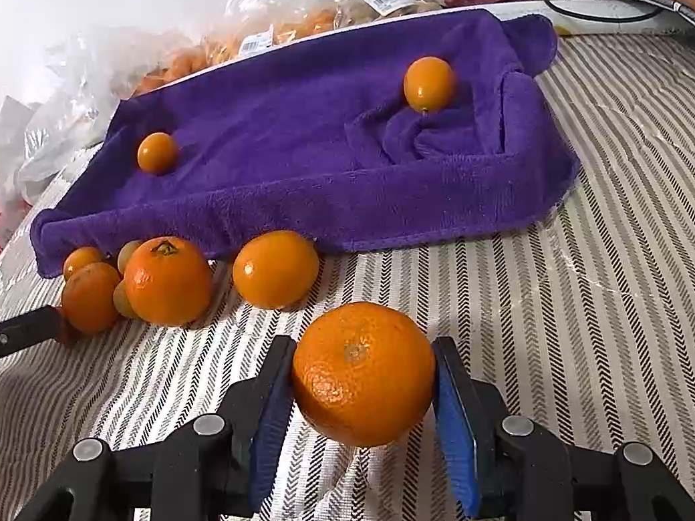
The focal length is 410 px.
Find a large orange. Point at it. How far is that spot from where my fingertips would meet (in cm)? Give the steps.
Where the fingertips would meet: at (365, 356), depth ≈ 12.9 cm
Large orange: at (363, 373), depth ≈ 9.7 cm
Forward = object depth - fingertip depth = 9.7 - 12.9 = -3.2 cm
Right of the fingertips ≈ -0.1 cm
Down from the fingertips ≈ -0.5 cm
Distance = √(forward² + right² + down²) = √((-3.2)² + (-0.1)² + (-0.5)²) = 3.2 cm
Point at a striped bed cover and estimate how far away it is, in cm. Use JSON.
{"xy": [689, 295], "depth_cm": 11.8}
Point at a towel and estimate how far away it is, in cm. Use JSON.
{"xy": [302, 149], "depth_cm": 25.4}
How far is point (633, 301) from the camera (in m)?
0.13
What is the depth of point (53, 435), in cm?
15.4
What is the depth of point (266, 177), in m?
0.24
